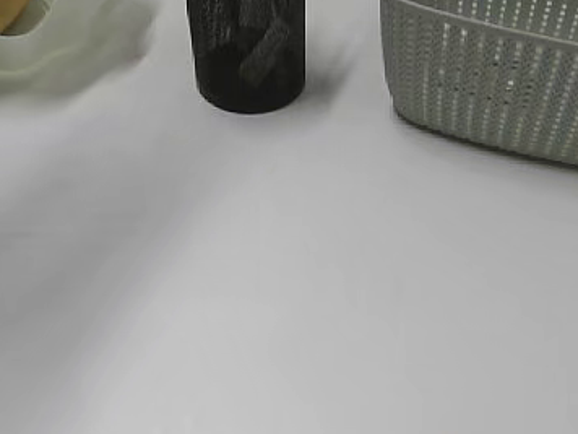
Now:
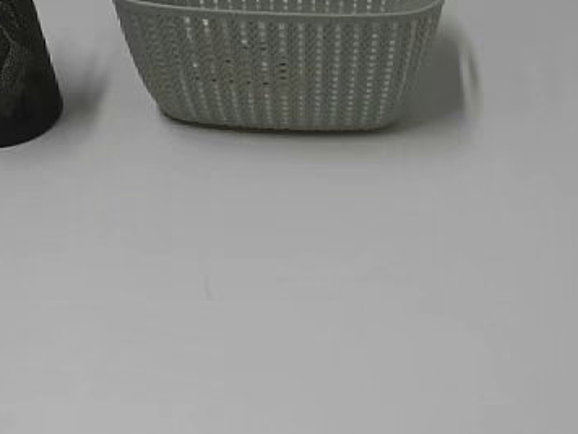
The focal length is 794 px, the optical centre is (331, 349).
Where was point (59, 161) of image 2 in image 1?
[289, 137]
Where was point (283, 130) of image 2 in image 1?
[510, 152]
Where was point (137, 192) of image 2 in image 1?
[353, 182]
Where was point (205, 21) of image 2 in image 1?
[464, 31]
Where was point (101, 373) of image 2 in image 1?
[280, 346]
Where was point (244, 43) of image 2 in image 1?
[496, 59]
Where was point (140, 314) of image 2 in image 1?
[328, 299]
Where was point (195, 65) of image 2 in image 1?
[441, 72]
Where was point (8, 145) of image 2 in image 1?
[247, 113]
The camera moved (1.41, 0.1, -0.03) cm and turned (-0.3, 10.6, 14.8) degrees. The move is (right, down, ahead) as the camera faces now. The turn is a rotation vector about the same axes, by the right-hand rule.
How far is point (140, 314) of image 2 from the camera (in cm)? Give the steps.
Same point in image 1: (328, 299)
Lens distortion: small
Without the rotation = (328, 299) rotated by (0.3, -10.6, -14.8) degrees = (167, 315)
Disparity in x = 167 - 140 = 27 px
Pixels from centre = 167 - 331 = -164 px
Depth = (focal length * move right - pixels from centre * move ahead) / disparity = (794 * 1.41 - (-164) * (-0.03)) / 27 = (1119.54 - 4.92) / 27 = 1114.62 / 27 = 41.3 cm
